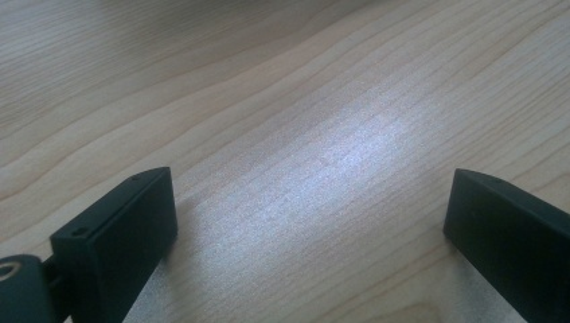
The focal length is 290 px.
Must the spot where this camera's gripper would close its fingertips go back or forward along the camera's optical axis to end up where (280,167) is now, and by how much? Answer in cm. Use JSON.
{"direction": "forward", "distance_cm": 2.5}

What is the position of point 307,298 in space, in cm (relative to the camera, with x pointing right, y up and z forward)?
(0.9, -5.2, 11.2)

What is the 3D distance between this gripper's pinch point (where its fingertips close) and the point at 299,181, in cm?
2.2

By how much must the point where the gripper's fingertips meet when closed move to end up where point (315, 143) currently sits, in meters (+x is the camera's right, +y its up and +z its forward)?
(0.005, 0.017, 0.031)

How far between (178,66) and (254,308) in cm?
13.5

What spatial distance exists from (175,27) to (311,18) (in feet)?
0.286

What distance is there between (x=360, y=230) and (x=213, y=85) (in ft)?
0.356

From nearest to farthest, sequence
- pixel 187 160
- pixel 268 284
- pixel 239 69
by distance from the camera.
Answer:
pixel 268 284
pixel 187 160
pixel 239 69

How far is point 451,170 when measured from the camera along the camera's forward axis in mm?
138

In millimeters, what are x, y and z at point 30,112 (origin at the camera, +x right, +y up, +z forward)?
(-134, 26, 152)

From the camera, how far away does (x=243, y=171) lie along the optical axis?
137 mm

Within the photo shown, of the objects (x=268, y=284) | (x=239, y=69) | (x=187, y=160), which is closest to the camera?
(x=268, y=284)

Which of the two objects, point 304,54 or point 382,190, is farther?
point 304,54

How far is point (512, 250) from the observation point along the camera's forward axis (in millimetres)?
69

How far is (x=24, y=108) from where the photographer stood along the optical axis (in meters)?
0.154

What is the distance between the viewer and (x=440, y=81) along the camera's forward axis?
165 mm

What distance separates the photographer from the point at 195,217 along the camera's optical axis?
12.6 centimetres

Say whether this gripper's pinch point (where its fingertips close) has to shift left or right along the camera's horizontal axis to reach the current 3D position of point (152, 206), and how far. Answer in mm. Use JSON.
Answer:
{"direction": "left", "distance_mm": 47}

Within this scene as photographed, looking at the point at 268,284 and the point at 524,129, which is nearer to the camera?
the point at 268,284

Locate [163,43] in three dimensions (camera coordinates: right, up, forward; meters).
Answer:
(-0.074, 0.072, 0.178)

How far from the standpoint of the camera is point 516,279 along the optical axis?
0.069m

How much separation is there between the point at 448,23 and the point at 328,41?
82 millimetres

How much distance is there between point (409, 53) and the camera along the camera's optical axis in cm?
17.5

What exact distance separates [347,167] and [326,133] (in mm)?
21

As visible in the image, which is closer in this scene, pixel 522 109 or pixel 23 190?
pixel 23 190

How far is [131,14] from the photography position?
191mm
